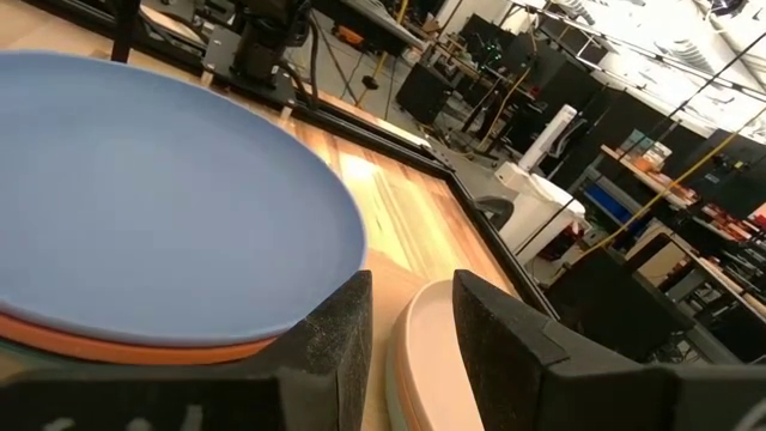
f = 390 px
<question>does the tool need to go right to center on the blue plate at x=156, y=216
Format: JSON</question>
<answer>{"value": false}</answer>
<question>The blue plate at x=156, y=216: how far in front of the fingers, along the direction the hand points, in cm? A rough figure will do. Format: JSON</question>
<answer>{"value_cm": 11}</answer>
